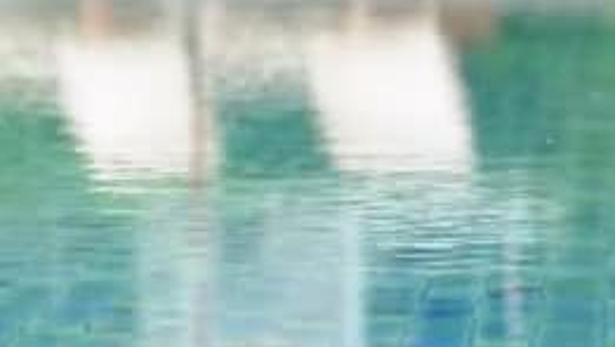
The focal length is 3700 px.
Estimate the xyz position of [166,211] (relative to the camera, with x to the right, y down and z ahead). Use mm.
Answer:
(-309, 82, 8082)

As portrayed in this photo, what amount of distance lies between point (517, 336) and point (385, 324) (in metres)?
0.26

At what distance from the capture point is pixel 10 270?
7.07m

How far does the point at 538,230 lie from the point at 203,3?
9403 millimetres

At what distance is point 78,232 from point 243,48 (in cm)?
606

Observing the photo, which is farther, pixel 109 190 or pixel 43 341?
pixel 109 190

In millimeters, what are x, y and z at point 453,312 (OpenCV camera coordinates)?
(252, 240, 6419)

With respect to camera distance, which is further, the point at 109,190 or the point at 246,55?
the point at 246,55

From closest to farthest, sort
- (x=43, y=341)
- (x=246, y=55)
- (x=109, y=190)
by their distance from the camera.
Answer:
(x=43, y=341), (x=109, y=190), (x=246, y=55)

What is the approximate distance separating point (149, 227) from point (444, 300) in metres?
1.32

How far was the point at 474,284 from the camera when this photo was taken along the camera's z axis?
681 centimetres

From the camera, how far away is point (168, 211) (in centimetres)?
808

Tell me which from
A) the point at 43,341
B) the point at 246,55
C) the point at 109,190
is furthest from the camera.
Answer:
the point at 246,55

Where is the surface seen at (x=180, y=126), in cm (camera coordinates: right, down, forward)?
(-35, -13, 1031)

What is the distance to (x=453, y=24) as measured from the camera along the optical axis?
1496cm

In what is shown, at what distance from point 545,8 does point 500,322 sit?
9879 millimetres

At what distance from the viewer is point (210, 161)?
9272mm

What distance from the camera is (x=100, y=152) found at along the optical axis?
949 cm

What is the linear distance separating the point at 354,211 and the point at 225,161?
1.24 metres

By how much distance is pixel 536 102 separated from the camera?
11.1 meters

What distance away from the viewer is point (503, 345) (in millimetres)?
6035

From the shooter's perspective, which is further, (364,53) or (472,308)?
(364,53)

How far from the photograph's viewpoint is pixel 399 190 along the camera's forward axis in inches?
334
